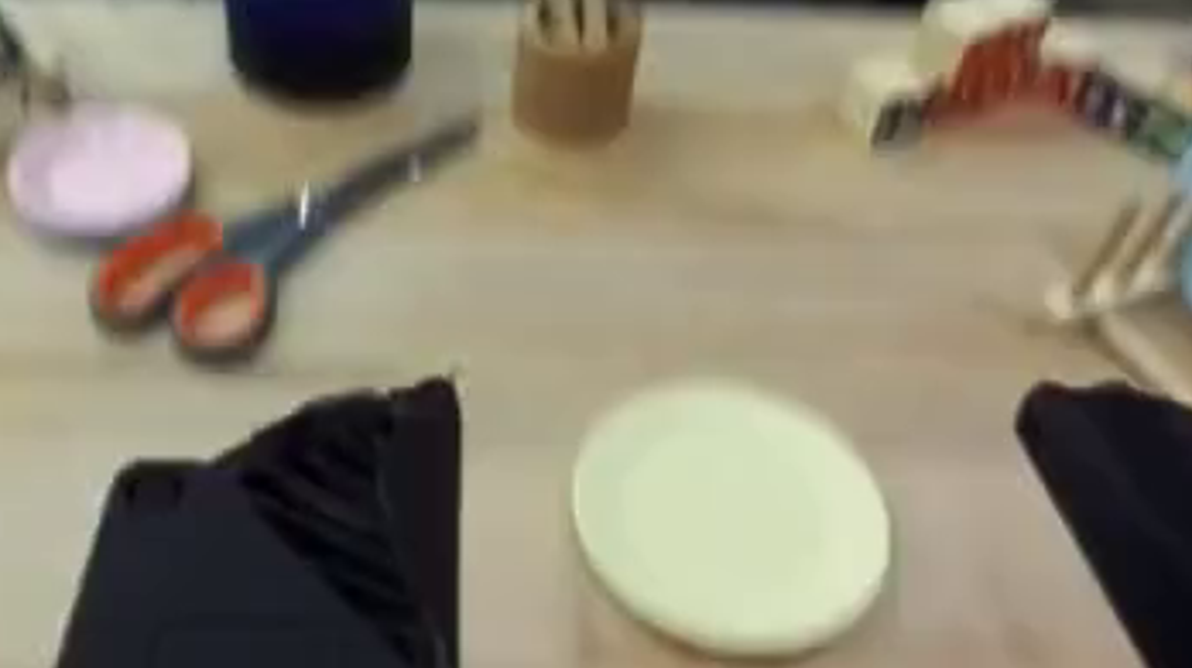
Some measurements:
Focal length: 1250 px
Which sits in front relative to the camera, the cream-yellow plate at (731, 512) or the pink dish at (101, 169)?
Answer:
the cream-yellow plate
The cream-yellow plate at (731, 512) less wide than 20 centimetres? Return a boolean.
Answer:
true
